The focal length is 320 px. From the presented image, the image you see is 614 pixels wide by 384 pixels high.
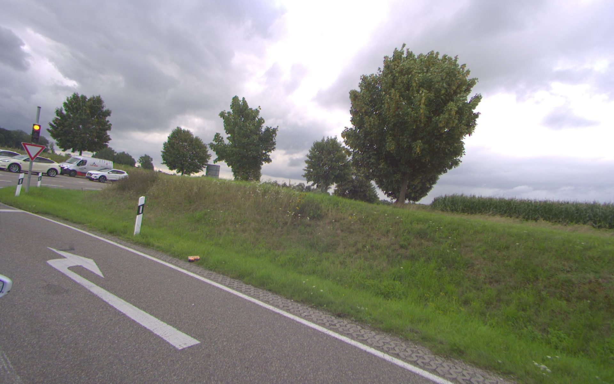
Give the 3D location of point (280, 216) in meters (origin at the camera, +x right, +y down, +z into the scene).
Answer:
(-0.89, 0.48, 10.05)

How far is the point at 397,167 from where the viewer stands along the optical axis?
64.6 ft

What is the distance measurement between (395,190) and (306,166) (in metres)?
12.9

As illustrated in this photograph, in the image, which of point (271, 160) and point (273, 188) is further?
point (271, 160)

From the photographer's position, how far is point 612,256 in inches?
219

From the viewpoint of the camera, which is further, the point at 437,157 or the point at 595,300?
the point at 437,157

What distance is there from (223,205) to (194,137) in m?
55.5

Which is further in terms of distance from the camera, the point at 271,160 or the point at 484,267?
the point at 271,160

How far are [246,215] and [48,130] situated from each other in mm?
47911

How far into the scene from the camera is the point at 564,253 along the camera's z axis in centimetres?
587

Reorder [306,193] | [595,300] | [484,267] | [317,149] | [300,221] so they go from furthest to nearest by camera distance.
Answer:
[317,149], [306,193], [300,221], [484,267], [595,300]

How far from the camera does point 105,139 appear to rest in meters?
47.1

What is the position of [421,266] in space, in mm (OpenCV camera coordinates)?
(2329, 1300, 6464)

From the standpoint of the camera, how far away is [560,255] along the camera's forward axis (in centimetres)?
585

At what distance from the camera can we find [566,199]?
22968 millimetres

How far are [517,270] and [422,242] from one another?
74.3 inches

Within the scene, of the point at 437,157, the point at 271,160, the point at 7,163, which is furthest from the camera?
the point at 7,163

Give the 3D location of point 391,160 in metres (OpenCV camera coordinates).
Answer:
(4.84, -2.25, 18.25)

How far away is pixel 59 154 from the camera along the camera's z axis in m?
52.4

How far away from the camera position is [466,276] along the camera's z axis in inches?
238

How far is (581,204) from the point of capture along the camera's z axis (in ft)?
69.9

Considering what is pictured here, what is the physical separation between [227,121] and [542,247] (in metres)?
19.1

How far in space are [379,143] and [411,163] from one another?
3.54 meters
